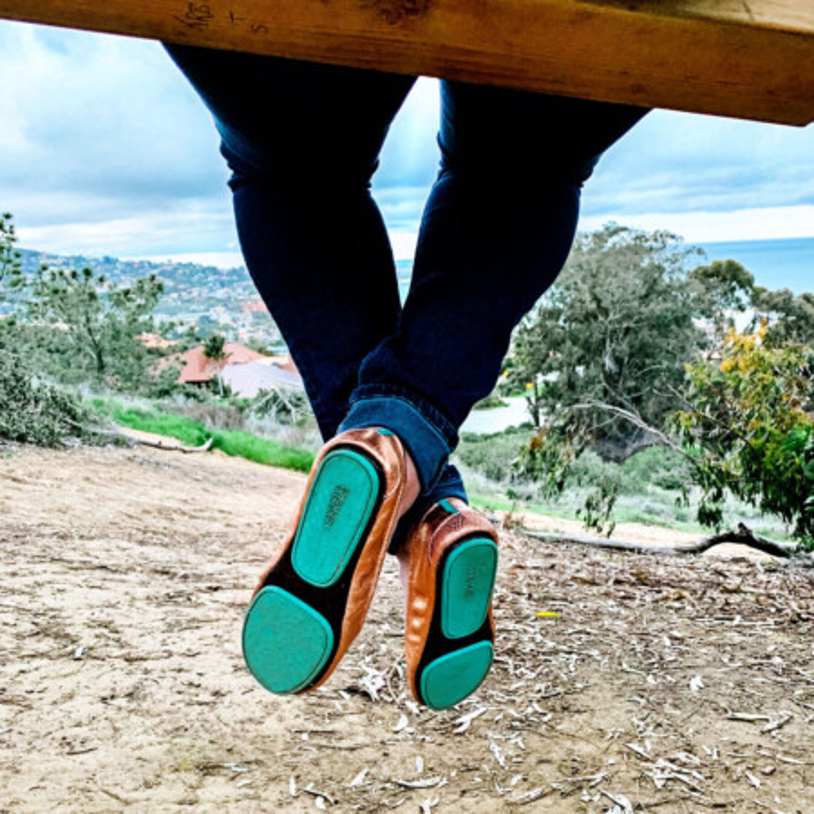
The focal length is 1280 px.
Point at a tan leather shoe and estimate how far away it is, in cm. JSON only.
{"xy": [326, 563], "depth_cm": 114.6}
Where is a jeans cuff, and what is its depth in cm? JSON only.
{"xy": [406, 425], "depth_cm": 116.1}
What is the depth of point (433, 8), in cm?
86.5
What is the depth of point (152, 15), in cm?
87.8
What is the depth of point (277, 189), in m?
1.223
